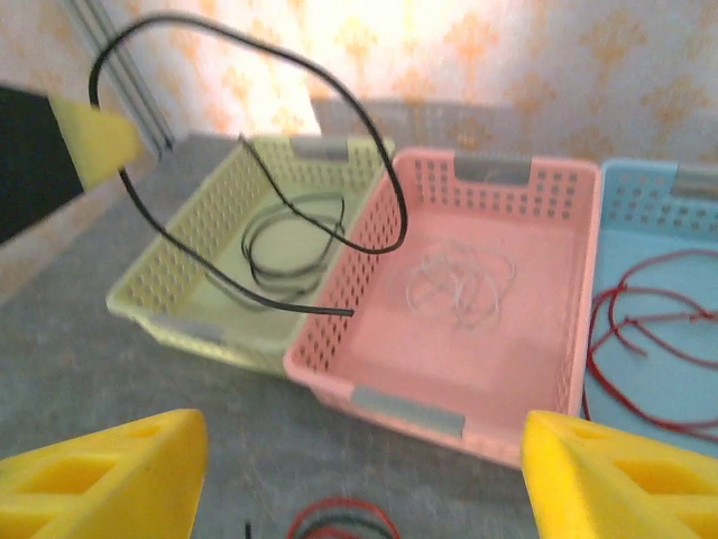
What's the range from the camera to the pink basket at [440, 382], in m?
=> 0.39
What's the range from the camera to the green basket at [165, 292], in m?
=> 0.48
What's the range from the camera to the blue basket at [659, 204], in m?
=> 0.43
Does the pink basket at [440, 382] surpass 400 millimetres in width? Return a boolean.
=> False
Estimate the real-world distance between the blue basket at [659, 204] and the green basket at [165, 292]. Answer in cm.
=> 52
